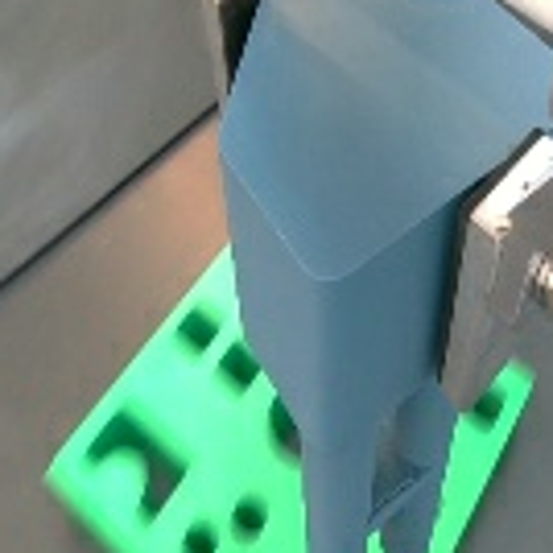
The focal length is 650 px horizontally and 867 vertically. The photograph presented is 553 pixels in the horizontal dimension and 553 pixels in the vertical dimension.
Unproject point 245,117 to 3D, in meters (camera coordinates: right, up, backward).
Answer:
(-0.006, 0.023, -0.129)

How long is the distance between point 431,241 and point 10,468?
1.405 ft

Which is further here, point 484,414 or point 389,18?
point 484,414

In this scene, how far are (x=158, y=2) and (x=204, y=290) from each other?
0.264 meters

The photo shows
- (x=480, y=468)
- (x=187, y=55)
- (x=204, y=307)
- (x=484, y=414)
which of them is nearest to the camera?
(x=480, y=468)

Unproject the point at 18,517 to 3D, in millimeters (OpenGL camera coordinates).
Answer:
(-178, -126, -449)

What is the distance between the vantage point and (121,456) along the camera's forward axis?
0.448m

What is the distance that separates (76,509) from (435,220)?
1.301 ft

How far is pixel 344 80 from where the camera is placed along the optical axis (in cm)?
13.2

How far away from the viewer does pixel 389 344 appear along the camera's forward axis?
127 mm

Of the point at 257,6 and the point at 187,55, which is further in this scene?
the point at 187,55

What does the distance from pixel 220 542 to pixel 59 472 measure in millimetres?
110

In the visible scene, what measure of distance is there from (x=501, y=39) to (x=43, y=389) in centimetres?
44.0

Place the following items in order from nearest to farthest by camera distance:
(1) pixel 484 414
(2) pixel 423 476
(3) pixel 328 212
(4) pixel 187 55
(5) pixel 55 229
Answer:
1. (3) pixel 328 212
2. (2) pixel 423 476
3. (1) pixel 484 414
4. (5) pixel 55 229
5. (4) pixel 187 55

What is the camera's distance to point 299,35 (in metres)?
0.141

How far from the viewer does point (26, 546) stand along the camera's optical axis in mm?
438

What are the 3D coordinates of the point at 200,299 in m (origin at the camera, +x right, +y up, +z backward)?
(-0.054, -0.013, -0.471)

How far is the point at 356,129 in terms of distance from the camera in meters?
0.124

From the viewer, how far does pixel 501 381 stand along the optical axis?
42.0 centimetres

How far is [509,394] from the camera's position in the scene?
416 mm

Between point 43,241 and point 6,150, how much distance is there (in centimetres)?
6.1

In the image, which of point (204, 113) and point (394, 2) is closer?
point (394, 2)

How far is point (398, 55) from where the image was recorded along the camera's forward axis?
13.5 cm
